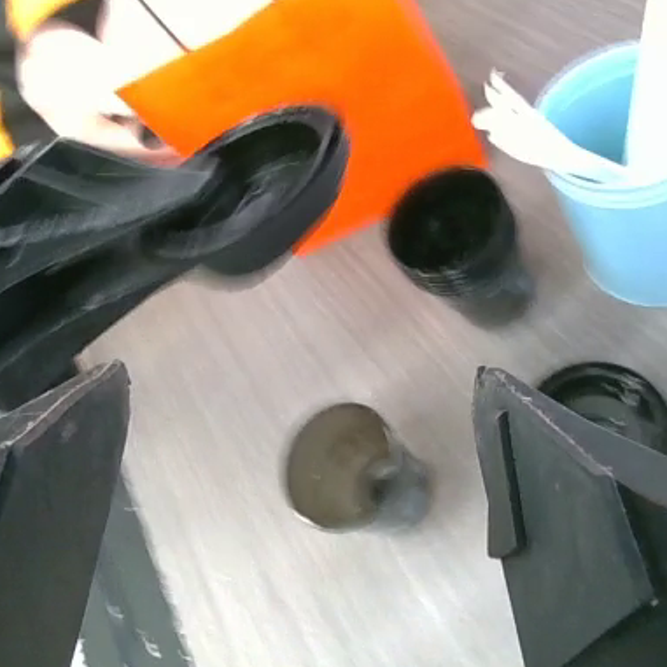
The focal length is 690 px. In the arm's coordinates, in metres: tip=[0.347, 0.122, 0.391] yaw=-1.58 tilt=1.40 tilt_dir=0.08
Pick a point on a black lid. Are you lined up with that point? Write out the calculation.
Black lid: at (615, 398)
Spot straight below the gripper: (577, 576)
Gap right in the image ~ 0.048 m
Gap up in the image ~ 0.095 m
Image right, in the arm's axes = (cos(yaw), sin(yaw)) = (cos(-1.58), sin(-1.58)) = (-0.009, -1.000)
Image up, in the arm's axes = (-sin(yaw), cos(yaw)) = (1.000, -0.009)
Move = gap right * image right + gap up * image up = 0.048 * (-0.009, -1.000) + 0.095 * (1.000, -0.009) = (0.095, -0.049) m
Target = tip + move = (0.347, 0.122) + (0.095, -0.049) = (0.442, 0.073) m
Length of the move = sqrt(0.095**2 + (-0.049)**2) = 0.107 m
Lined up (within 0.02 m)? 0.107 >= 0.02, so no
